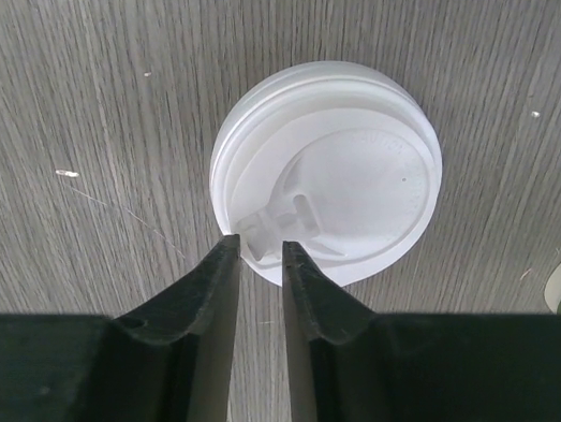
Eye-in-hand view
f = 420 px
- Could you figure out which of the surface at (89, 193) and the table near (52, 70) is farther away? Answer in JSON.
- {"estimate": "surface at (89, 193)"}
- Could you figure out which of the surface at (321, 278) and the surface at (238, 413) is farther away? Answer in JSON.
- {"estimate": "surface at (238, 413)"}
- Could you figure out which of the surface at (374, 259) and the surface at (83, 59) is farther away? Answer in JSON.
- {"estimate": "surface at (374, 259)"}
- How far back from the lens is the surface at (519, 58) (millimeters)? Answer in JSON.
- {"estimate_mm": 162}
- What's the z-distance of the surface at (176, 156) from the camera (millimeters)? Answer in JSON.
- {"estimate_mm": 168}
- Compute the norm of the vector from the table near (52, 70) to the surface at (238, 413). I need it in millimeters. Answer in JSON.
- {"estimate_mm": 231}
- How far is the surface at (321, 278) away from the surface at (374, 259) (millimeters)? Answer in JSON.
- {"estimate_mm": 74}
